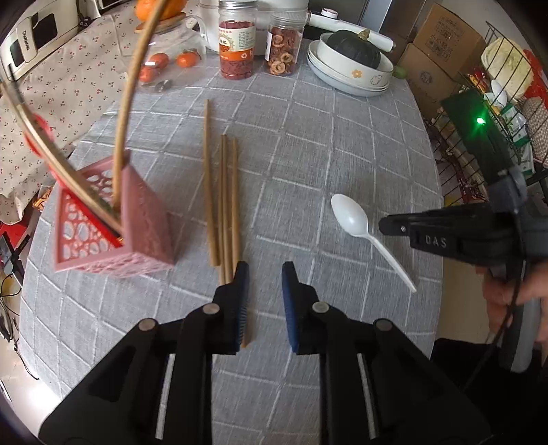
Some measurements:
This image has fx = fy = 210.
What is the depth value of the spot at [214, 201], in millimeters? It's about 218 mm away.
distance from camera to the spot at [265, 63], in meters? Somewhere near 0.329 m.
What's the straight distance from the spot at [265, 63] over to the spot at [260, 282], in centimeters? It's about 38.2 cm.
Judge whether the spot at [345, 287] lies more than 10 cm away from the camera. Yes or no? yes
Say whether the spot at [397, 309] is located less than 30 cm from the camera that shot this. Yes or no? yes
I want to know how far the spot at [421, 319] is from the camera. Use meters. Estimated at 0.189 m.
